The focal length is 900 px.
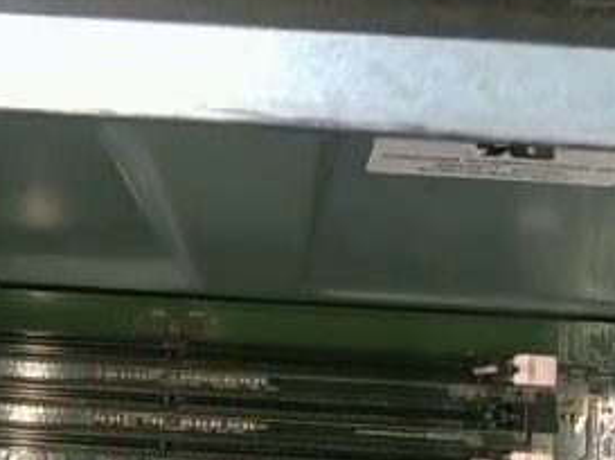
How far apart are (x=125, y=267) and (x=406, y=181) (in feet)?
0.29

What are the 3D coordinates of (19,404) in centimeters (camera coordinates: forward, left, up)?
(19.7, 6.5, -3.9)

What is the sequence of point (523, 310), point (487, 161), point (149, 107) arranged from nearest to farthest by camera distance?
1. point (149, 107)
2. point (487, 161)
3. point (523, 310)

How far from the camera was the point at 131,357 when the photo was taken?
0.658 ft

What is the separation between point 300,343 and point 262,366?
0.01 meters

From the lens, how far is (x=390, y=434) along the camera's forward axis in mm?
200

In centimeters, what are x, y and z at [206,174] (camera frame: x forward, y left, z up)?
(11.2, 1.3, 0.7)

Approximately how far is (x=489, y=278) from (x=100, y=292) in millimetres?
87

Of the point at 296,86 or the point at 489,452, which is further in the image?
the point at 489,452

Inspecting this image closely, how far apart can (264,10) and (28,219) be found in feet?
0.36

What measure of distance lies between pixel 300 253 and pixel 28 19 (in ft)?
0.32

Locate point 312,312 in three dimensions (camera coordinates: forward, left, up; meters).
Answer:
(0.203, -0.001, -0.019)

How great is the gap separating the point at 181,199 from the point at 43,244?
0.06 m

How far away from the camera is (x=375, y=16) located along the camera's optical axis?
61 mm

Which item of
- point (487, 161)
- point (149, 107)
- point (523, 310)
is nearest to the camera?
point (149, 107)

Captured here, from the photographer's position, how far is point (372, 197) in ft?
0.40

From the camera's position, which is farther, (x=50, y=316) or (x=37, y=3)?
(x=50, y=316)

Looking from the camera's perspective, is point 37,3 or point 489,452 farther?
point 489,452

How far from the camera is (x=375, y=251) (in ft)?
0.50

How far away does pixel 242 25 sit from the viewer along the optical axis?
60 mm

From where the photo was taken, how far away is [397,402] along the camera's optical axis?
0.20 metres

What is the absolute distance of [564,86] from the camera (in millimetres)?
61

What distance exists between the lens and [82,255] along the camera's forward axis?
0.18 meters
